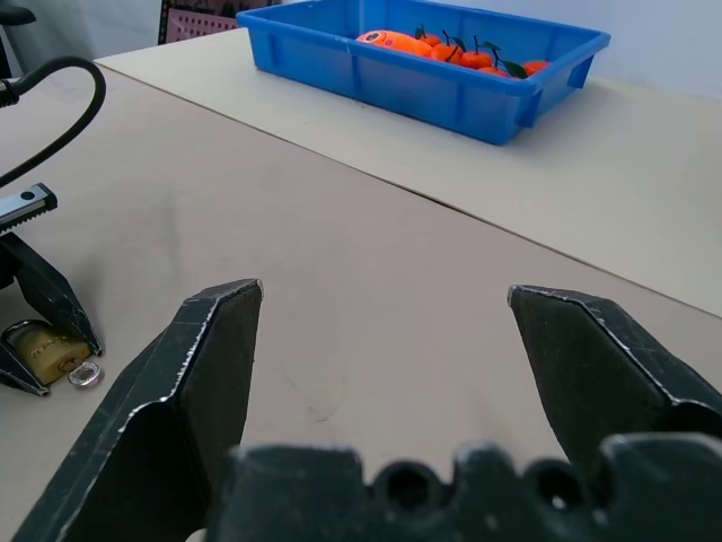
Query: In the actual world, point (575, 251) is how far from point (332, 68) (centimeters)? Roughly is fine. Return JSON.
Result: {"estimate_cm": 31}
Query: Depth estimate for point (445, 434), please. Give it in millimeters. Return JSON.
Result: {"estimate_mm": 175}
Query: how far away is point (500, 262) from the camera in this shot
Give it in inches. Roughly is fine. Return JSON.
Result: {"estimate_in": 10}
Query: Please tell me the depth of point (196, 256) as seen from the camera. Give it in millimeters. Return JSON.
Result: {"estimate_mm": 261}
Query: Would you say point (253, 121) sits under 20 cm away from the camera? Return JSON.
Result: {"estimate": false}
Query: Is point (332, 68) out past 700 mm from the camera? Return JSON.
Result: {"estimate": false}
